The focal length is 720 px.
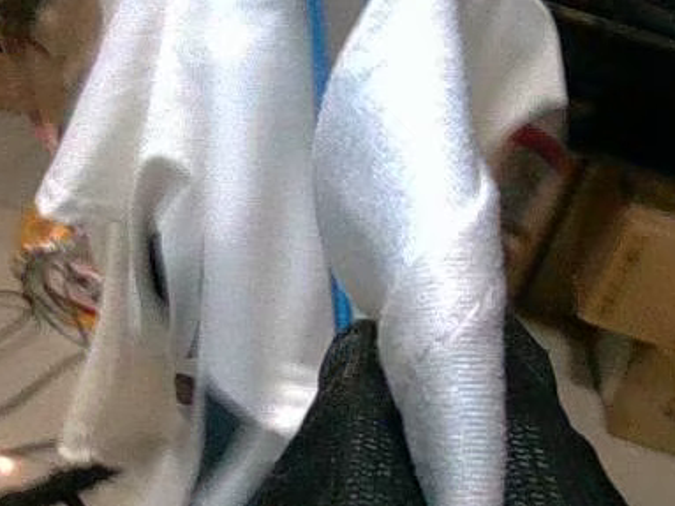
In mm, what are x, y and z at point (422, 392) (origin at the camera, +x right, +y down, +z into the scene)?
(7, 12, 62)

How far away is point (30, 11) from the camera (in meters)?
0.499

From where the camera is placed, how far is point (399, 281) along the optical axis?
0.067 meters

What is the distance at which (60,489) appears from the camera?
0.941 metres

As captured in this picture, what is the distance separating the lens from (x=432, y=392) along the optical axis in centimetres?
6.2

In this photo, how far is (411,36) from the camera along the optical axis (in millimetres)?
73

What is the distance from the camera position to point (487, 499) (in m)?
0.058

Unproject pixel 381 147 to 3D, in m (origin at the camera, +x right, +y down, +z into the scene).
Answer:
(0.004, -0.011, 0.072)

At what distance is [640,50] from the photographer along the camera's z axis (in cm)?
87.2

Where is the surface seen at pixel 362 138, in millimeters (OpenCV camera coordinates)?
(3, -12, 75)

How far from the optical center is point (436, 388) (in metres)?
0.062

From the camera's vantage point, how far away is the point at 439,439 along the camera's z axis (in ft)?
0.198
